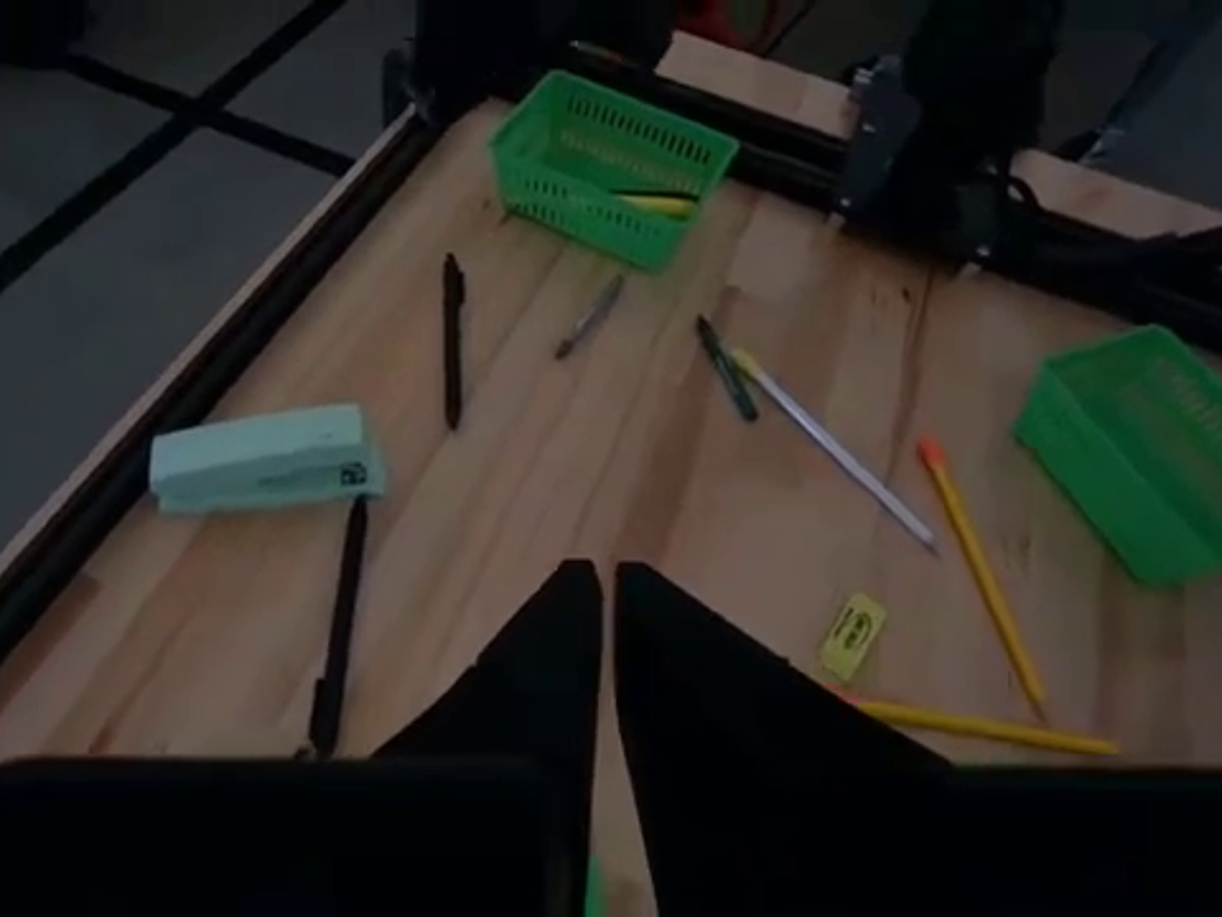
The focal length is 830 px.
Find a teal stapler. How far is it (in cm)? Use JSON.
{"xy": [296, 457], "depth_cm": 42.2}
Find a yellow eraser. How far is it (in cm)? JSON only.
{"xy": [856, 627], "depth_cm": 45.0}
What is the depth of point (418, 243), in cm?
57.9
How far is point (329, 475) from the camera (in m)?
0.45
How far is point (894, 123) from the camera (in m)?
0.63
